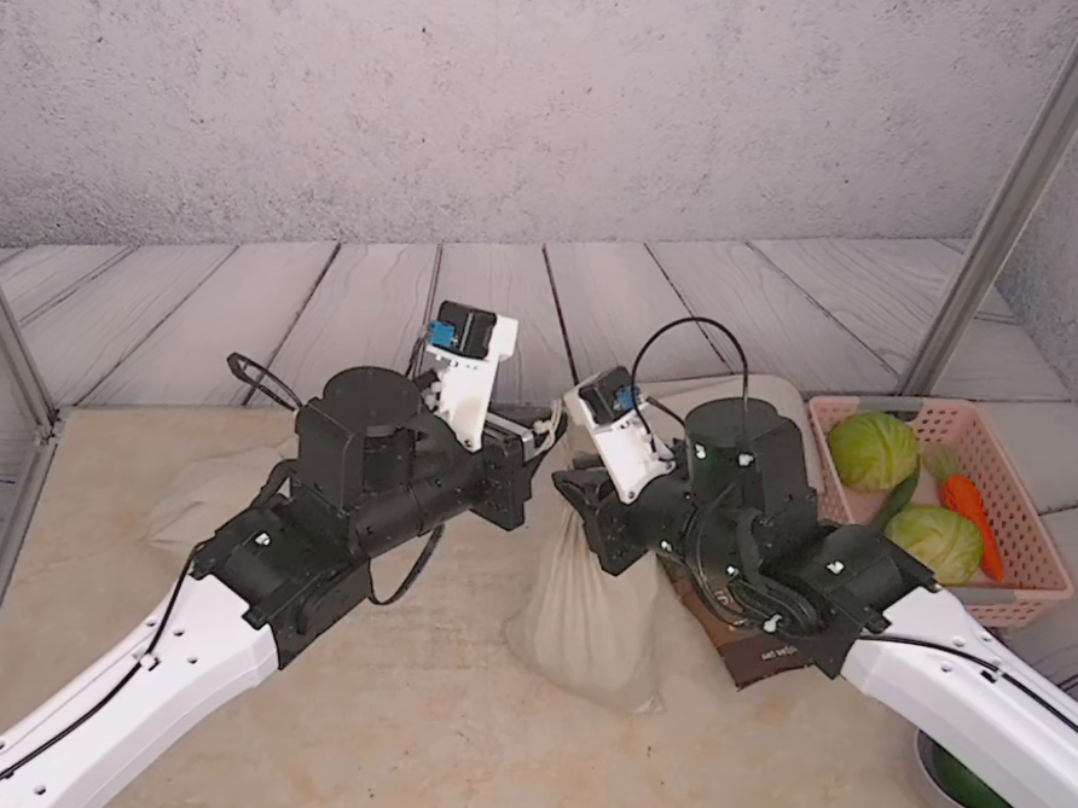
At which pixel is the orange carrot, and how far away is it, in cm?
(960, 493), 110.4 cm
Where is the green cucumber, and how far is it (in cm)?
(899, 495), 111.7 cm
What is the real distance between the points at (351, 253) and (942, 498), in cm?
77.9
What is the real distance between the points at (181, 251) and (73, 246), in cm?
12.6
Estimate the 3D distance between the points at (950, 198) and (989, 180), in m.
0.040
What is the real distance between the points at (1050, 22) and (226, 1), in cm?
80.4
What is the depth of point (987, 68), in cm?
92.6
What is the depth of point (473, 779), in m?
0.904
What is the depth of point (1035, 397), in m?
1.019
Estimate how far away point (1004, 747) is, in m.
0.464
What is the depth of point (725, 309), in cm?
115.6
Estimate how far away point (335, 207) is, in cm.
104.4
